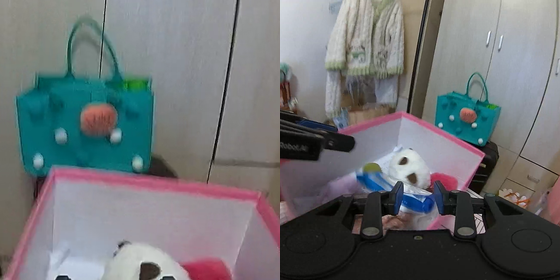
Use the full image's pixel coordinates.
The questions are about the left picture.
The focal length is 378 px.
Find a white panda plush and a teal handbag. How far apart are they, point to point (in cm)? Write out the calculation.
White panda plush: at (139, 279), depth ≈ 29.1 cm
Teal handbag: at (86, 128), depth ≈ 79.7 cm
Gap in the image plane ≈ 22.5 cm
Depth gap = 79.7 - 29.1 = 50.6 cm
Total distance = √(gap in the image plane² + depth gap²) = √(22.5² + 50.6²) = 55.4 cm
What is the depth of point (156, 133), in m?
1.05
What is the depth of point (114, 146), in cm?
85.4
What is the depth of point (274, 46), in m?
0.95
